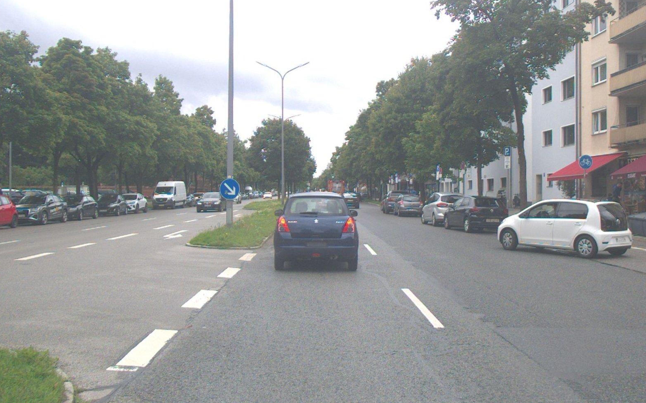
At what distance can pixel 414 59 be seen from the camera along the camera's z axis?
175 feet

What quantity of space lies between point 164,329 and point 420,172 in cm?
4069

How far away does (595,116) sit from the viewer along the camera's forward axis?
38943 millimetres

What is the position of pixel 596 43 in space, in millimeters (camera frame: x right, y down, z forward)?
(15967, -8770, 38280)

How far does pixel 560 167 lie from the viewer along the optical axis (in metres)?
44.0

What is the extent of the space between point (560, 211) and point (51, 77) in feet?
112

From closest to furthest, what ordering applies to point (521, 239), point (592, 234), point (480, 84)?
point (592, 234) < point (521, 239) < point (480, 84)

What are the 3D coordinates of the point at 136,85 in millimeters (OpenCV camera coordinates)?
(-15014, -8898, 53615)

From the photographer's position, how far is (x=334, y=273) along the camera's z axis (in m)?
12.6

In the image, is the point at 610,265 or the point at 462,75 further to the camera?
the point at 462,75

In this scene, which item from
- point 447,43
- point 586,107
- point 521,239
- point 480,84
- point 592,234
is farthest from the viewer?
point 586,107

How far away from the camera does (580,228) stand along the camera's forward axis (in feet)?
55.9

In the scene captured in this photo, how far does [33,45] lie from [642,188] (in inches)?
1276

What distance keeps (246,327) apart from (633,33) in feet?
105

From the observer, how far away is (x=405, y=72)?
2093 inches

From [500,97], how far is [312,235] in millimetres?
18506

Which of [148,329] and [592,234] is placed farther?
[592,234]

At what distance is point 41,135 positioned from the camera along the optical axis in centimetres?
3468

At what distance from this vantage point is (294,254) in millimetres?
12504

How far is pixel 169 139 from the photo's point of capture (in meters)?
72.4

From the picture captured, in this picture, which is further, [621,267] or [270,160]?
[270,160]

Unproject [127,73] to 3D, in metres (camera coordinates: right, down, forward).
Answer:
(-14.80, -9.28, 50.60)

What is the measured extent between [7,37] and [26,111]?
3.78 m
